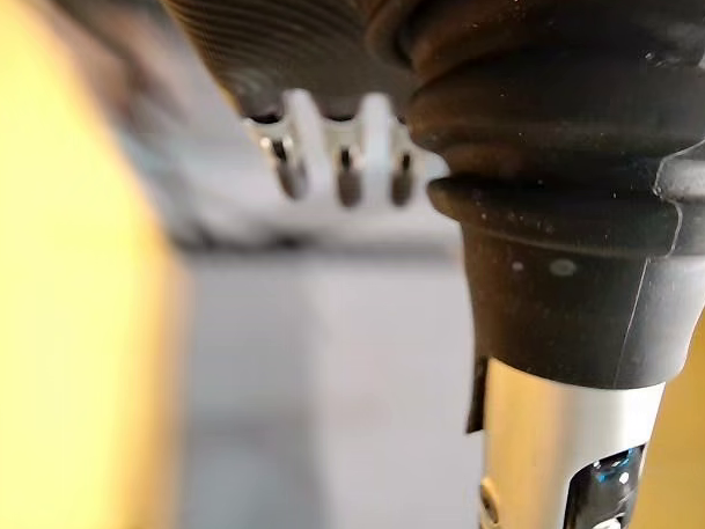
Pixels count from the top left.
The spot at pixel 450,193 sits 6.7 centimeters from the camera.
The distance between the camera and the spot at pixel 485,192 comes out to 6.0 centimeters.
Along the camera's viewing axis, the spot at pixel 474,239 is 7.1 centimeters out.
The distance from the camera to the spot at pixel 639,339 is 6.1 centimeters.
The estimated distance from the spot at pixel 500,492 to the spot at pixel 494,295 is 5.3 centimeters.
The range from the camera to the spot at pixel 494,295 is 7.1 centimeters.
